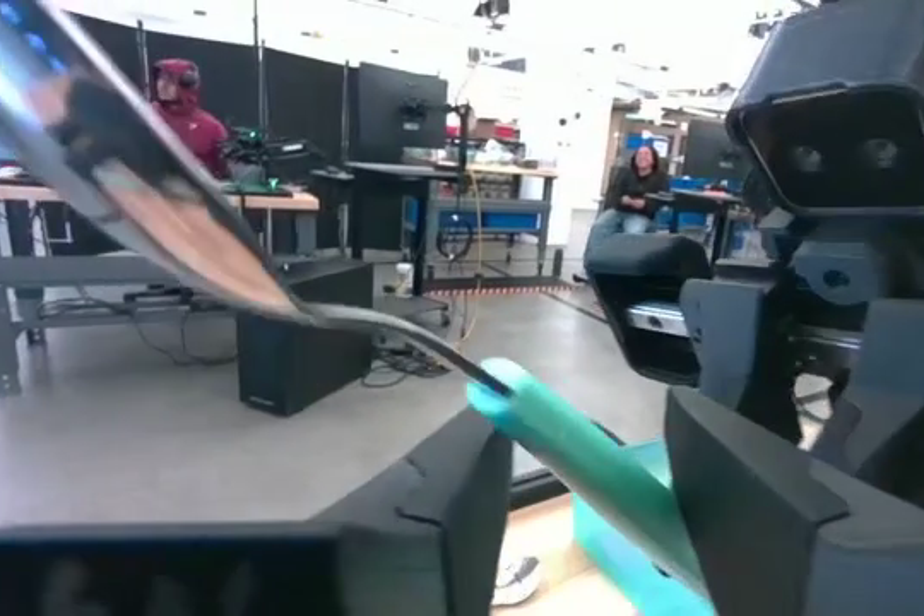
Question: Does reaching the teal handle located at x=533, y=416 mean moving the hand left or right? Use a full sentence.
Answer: The teal handle is positioned to the gripper's left.

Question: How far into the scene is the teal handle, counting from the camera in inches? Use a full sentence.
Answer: The teal handle sits 3.2 inches from the camera.

